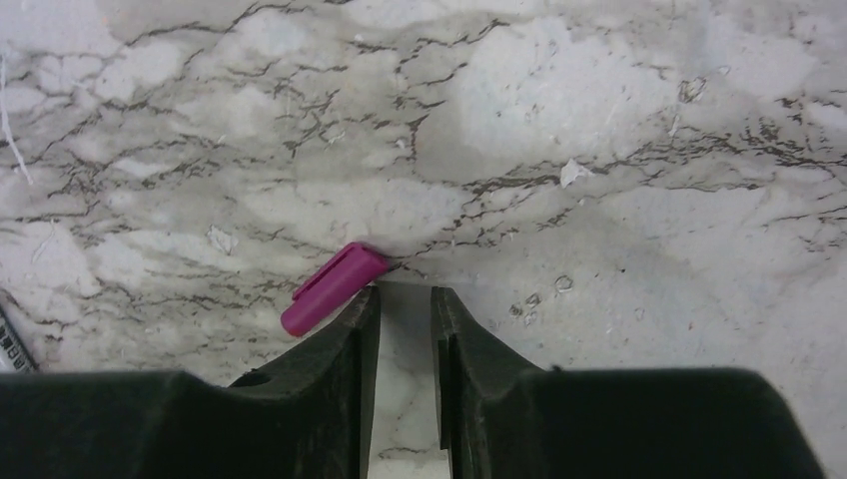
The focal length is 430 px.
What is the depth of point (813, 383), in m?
0.15
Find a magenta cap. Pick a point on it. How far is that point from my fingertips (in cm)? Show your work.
Where the fingertips would meet: pixel (406, 296), depth ≈ 14.9 cm
Magenta cap: pixel (357, 264), depth ≈ 14.4 cm
Ahead = object depth − fingertip depth = 14.4 − 14.9 = -0.5 cm
Right of the fingertips ≈ -1.6 cm
Down from the fingertips ≈ -1.1 cm
Straight-line distance = √(ahead² + right² + down²) = √((-0.5)² + (-1.6)² + (-1.1)²) = 2.0 cm
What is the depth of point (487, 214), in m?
0.14
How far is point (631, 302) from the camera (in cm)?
14.8
